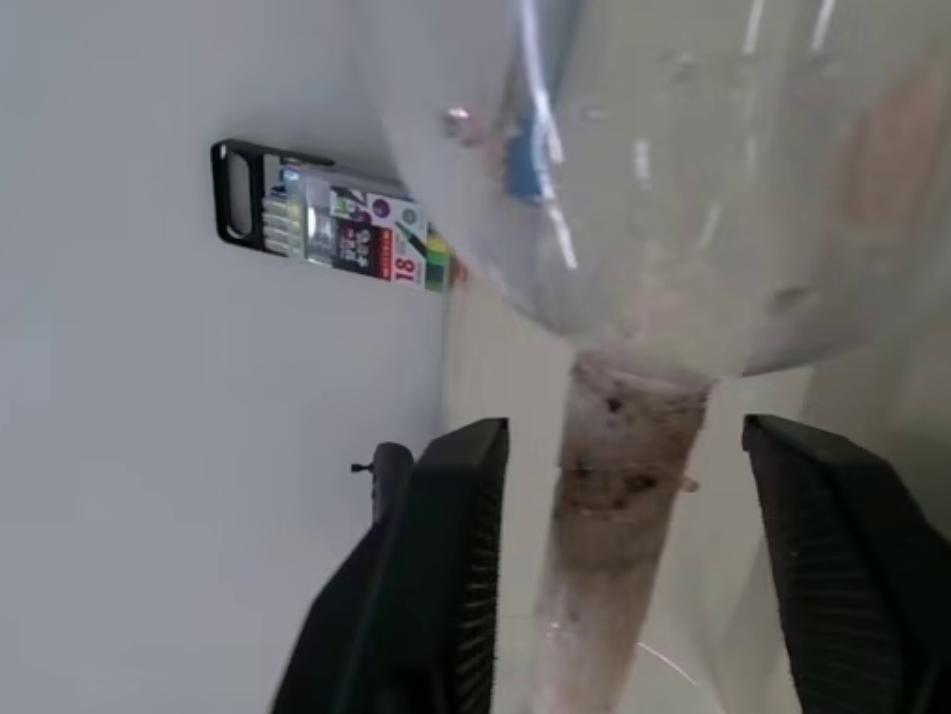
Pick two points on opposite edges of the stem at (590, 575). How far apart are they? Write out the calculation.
Real size ≈ 1.6 cm
Endpoints: (545, 565), (653, 589)
Size in the image = √((653 - 545)² + (589 - 565)²) = 111 px
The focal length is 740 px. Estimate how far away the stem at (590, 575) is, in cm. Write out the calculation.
Depth = focal length × real size / size in the image = 740 × 1.6 / 111 = 10.7 cm
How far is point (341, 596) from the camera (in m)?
0.062
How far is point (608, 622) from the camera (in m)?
0.105
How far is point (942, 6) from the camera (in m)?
0.064
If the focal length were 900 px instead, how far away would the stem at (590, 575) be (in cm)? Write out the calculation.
Depth = focal length × real size / size in the image = 900 × 1.6 / 111 = 13.0 cm
